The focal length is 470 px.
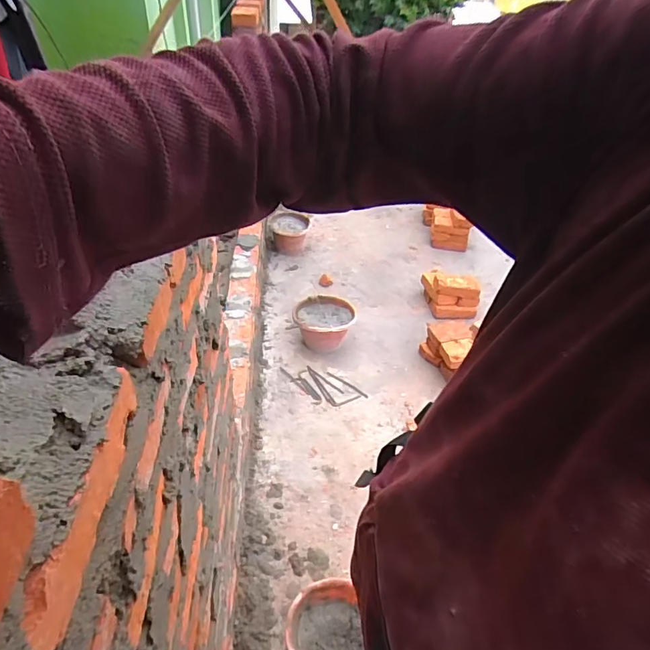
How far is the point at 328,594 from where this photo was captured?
1124mm

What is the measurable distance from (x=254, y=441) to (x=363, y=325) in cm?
77.5

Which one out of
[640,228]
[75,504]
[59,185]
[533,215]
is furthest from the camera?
[75,504]

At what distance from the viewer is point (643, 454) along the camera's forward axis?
17.3 centimetres

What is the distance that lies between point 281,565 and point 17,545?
1.202 m

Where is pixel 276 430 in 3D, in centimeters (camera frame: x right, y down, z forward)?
(-17.2, 36.9, 163.9)

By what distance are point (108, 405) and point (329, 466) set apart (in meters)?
1.280

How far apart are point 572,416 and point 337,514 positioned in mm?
1330

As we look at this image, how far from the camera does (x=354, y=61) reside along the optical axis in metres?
0.254

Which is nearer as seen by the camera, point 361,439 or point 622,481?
point 622,481

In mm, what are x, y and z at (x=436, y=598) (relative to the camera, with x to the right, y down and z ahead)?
(68, 168, 289)

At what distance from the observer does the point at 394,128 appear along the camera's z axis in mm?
260

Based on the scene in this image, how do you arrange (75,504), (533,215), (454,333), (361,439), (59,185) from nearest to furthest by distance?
1. (59,185)
2. (533,215)
3. (75,504)
4. (361,439)
5. (454,333)

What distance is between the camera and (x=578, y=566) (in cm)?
18.8

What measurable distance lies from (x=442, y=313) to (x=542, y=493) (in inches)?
77.30

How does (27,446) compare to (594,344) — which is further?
(27,446)

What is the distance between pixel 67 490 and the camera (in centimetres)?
29.0

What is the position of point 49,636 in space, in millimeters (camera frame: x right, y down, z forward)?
(-153, 173, 259)

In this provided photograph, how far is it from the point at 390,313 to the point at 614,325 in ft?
6.544

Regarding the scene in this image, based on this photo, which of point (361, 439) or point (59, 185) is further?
point (361, 439)

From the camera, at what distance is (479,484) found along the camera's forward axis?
25.5 centimetres

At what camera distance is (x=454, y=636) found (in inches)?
10.71

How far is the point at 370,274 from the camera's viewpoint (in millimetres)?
2373
